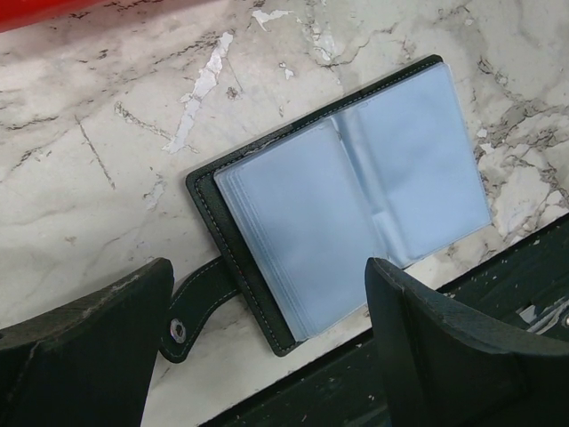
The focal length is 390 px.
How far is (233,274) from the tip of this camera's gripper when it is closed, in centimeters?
3.8

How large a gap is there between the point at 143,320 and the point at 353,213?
11.7 cm

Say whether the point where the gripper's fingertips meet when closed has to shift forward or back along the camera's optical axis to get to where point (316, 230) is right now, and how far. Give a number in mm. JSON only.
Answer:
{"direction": "forward", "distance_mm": 41}

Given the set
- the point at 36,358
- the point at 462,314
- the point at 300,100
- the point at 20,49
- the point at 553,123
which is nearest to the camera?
the point at 36,358

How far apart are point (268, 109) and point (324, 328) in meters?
0.11

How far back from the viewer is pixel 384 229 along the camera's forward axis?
210 millimetres

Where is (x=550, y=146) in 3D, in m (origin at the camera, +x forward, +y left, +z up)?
(0.271, -0.191, 0.048)

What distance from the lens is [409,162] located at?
0.21 m

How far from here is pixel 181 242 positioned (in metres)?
0.18

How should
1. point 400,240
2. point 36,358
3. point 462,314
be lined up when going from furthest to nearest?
point 400,240, point 462,314, point 36,358

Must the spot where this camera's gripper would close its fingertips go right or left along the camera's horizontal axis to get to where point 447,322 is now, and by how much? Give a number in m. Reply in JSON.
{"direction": "right", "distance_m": 0.041}

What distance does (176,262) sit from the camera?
0.18 metres

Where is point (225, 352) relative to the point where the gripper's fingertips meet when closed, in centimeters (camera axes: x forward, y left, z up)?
(4.1, 2.4, -4.8)

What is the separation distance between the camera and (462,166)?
0.696 feet

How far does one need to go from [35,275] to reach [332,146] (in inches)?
5.53

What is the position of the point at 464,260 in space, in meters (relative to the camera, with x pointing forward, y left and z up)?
(0.249, -0.118, -0.031)

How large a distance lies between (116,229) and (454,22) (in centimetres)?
21.8

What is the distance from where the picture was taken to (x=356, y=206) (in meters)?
0.20

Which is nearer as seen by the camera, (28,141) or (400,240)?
(28,141)

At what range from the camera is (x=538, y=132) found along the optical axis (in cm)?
26.4

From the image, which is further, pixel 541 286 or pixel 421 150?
pixel 541 286

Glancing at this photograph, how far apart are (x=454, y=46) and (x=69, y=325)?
0.24 meters

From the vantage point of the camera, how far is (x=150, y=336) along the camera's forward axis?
12.3 centimetres

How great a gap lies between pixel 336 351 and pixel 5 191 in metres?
0.18

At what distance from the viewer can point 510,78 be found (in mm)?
248

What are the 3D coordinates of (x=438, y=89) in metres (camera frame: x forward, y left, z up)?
(0.200, -0.081, 0.065)
